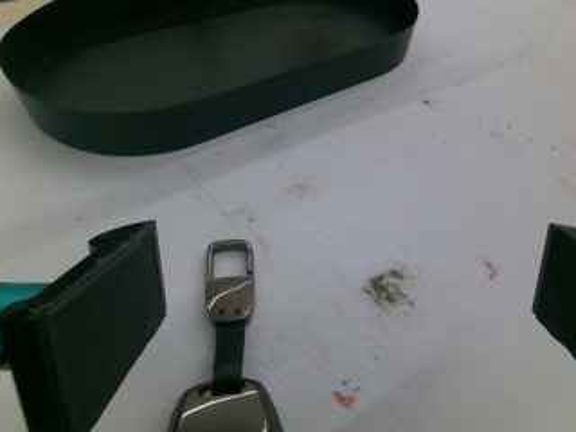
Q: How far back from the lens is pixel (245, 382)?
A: 141 millimetres.
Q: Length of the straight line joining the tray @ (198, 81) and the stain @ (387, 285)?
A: 192 millimetres.
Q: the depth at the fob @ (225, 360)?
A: 148 millimetres.
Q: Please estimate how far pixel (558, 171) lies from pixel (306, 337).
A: 196 millimetres.
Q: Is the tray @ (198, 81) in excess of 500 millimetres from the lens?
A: Nope.
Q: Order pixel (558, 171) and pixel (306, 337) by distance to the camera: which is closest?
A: Pixel (306, 337).
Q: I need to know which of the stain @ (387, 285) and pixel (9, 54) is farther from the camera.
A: Pixel (9, 54).
